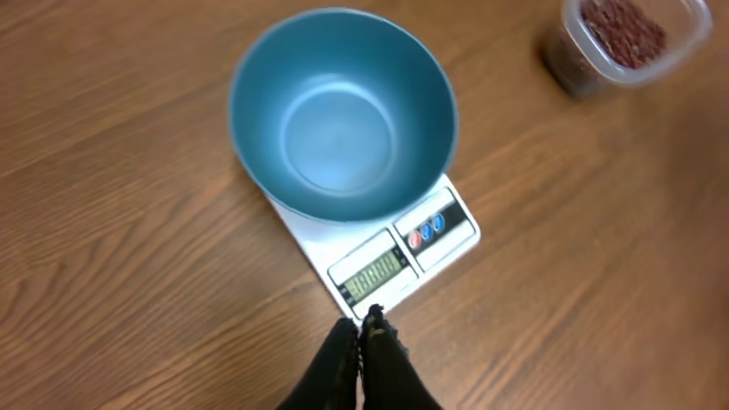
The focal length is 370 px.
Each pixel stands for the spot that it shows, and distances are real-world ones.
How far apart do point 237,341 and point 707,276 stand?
503mm

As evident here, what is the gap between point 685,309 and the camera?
396 mm

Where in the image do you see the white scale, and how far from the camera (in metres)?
(392, 256), 0.336 metres

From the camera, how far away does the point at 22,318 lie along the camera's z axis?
11.63 inches

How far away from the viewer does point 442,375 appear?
1.118 ft

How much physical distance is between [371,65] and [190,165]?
0.620ft

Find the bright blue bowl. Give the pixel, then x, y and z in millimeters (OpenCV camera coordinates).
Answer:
(341,114), at (-22, -82, 333)

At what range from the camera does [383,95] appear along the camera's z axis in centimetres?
33.6

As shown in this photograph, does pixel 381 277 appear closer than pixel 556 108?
Yes

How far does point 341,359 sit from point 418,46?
0.270 metres

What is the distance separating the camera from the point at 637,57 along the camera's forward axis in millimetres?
402

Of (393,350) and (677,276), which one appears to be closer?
(393,350)

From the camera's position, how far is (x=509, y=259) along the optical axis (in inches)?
14.75

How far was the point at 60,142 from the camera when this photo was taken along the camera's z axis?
1.075 feet

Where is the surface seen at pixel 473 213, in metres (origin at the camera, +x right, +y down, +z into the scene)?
(0.110, 0.008, 0.378)

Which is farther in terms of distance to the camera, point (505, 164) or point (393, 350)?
point (505, 164)

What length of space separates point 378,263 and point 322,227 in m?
0.060

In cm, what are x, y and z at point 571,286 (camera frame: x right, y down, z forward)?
(21.2, 8.3, 38.0)

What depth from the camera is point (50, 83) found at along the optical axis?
1.104ft
